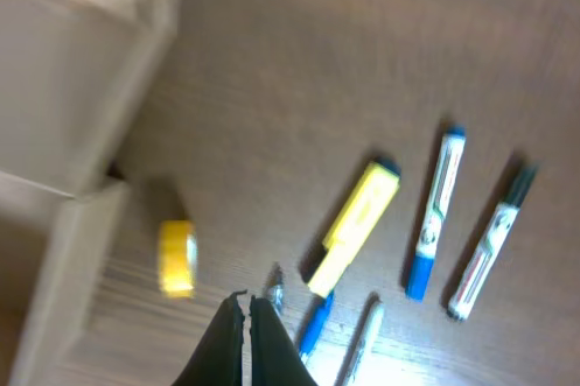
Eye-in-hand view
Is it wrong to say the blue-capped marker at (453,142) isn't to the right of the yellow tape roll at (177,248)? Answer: yes
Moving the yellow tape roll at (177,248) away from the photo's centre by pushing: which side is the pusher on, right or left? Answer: right
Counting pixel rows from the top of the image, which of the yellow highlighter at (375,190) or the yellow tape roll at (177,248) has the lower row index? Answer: the yellow highlighter
